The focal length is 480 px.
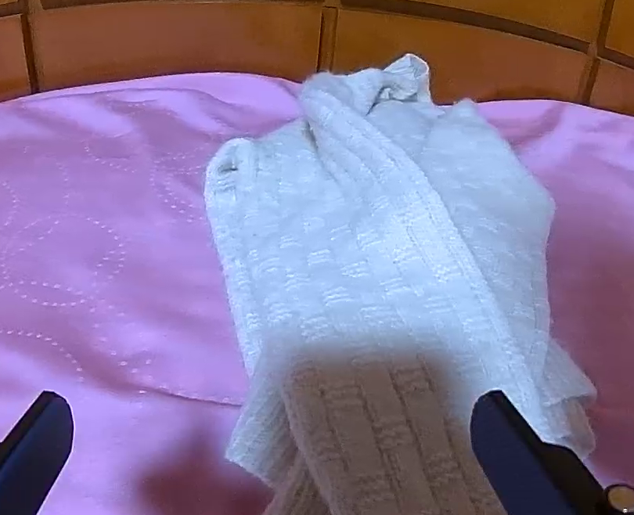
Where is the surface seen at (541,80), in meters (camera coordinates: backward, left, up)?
(-0.554, -0.297, 0.229)

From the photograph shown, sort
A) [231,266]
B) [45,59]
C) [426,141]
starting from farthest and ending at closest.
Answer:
1. [45,59]
2. [426,141]
3. [231,266]

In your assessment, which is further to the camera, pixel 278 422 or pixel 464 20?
pixel 464 20

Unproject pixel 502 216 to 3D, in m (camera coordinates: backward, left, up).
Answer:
(-0.309, -0.125, 0.028)

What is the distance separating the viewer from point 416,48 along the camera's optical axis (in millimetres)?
527

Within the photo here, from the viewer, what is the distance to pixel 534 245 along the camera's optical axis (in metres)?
0.31

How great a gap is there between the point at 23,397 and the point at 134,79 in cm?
43.6

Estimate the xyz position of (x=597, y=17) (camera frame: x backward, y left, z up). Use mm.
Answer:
(-498, -375, 310)

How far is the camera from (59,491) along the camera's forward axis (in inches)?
6.64

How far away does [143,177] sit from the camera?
1.167ft

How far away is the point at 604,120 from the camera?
54.9cm

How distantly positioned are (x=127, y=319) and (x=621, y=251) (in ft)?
1.28

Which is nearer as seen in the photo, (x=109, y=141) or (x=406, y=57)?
(x=109, y=141)

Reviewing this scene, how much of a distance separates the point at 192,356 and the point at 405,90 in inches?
15.09

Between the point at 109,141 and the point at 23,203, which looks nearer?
the point at 23,203

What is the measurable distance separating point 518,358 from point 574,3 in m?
0.53

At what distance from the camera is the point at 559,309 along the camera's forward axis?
29.2cm

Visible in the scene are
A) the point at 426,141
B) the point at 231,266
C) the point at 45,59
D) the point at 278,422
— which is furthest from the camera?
the point at 45,59

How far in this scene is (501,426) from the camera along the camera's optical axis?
0.315ft

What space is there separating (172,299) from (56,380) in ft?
0.27

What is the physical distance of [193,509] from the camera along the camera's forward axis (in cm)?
17.6

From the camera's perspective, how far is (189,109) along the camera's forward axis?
469 millimetres

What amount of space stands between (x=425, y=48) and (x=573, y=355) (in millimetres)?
405
